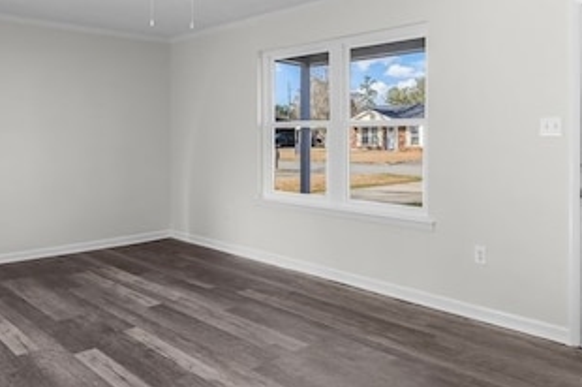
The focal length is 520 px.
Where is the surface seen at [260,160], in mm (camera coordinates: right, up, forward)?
(-355, 351, 5341)

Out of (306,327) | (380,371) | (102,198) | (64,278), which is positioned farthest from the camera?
(102,198)

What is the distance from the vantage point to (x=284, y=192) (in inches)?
209

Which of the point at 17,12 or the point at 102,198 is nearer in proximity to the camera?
the point at 17,12

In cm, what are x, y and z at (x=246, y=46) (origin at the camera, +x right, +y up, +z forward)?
(-49, 154, 528)

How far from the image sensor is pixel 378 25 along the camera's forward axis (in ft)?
14.0

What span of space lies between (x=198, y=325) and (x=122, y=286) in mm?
1137

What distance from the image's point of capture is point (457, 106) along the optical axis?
3.93m

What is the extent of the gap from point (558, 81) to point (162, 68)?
4267 millimetres

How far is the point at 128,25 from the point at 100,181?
5.77ft

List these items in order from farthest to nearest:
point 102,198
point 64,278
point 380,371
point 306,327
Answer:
point 102,198, point 64,278, point 306,327, point 380,371

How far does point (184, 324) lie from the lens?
3.55m

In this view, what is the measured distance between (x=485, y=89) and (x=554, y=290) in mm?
1380

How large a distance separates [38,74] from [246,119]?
222cm

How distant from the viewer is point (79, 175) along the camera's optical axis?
214 inches

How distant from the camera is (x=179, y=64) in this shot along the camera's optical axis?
6.07 meters

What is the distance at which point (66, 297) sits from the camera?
13.0 ft

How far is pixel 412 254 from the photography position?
13.9ft

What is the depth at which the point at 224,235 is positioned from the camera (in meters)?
5.74

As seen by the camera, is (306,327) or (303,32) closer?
(306,327)

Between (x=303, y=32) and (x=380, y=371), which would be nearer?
(x=380, y=371)

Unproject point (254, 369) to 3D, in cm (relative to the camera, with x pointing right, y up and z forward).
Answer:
(-23, -97, 295)

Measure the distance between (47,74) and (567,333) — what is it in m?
4.96
